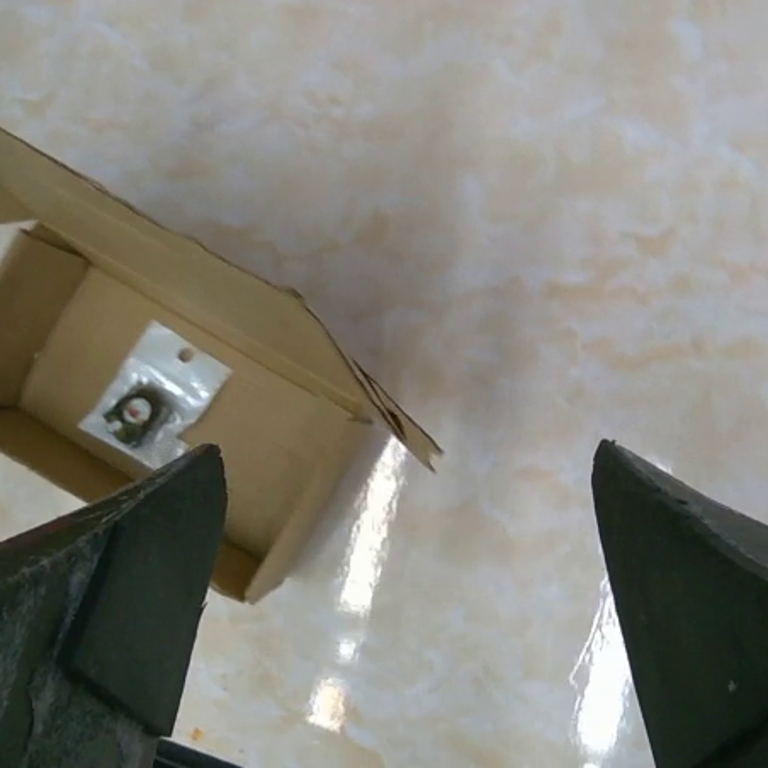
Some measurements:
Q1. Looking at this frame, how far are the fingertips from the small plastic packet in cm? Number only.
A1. 24.0

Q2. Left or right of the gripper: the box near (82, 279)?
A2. left

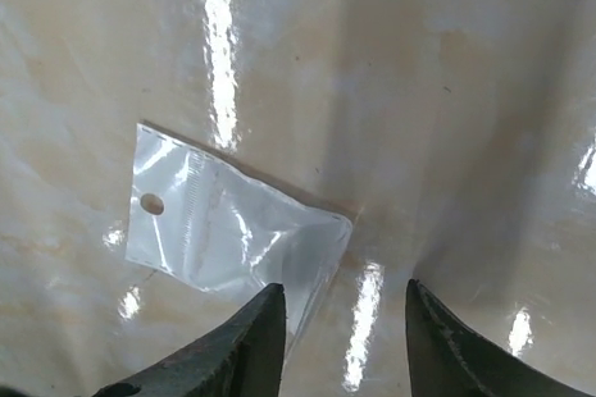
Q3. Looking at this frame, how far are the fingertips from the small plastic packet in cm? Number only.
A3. 5.0

